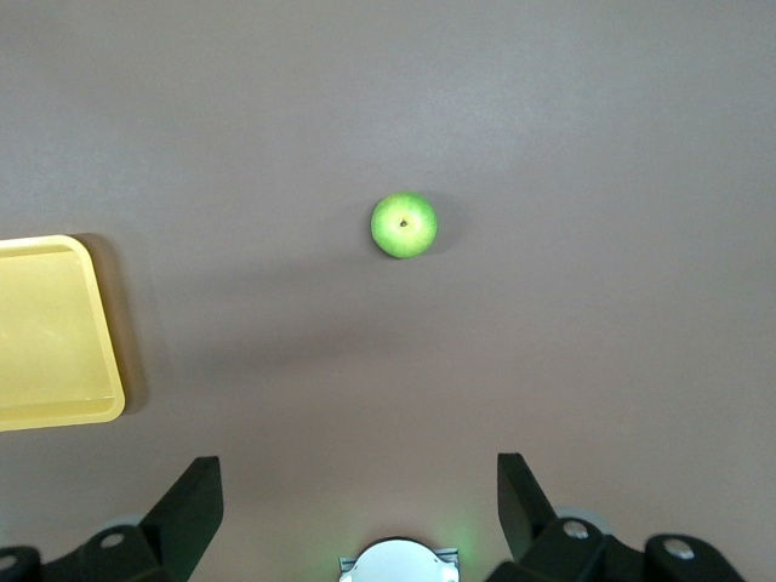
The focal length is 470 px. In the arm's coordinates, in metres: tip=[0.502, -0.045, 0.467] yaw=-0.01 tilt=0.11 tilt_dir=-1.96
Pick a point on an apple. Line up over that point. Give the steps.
Apple: pixel (403, 226)
Going straight down, the gripper lands at: (393, 260)
Offset right in the picture ≈ 0.012 m
Offset up in the picture ≈ 0.051 m
Picture right, in the arm's axes = (cos(yaw), sin(yaw)) = (cos(-0.01), sin(-0.01)) = (1.000, -0.010)
Picture up, in the arm's axes = (-sin(yaw), cos(yaw)) = (0.010, 1.000)
Move = offset right × picture right + offset up × picture up = 0.012 × (1.000, -0.010) + 0.051 × (0.010, 1.000) = (0.013, 0.051) m
New position = tip + move = (0.502, -0.045) + (0.013, 0.051) = (0.515, 0.006) m
Length of the move = √(0.013² + 0.051²) = 0.053 m
Already lined up (within 0.02 m)? 0.053 ≥ 0.02, so no
